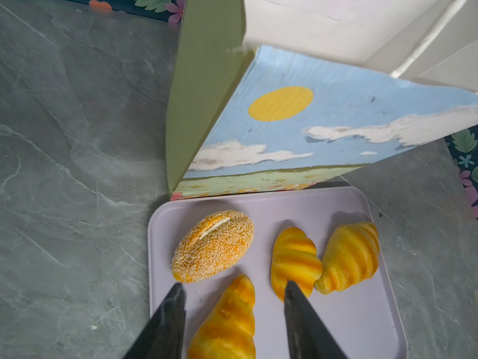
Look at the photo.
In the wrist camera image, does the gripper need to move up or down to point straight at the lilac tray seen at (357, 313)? down
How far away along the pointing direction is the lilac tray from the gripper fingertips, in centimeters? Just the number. 16.0
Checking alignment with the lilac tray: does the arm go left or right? right
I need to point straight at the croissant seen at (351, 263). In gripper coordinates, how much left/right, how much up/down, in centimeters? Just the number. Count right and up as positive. [17.0, -18.3]
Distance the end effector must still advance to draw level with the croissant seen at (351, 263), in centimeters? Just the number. 17.5
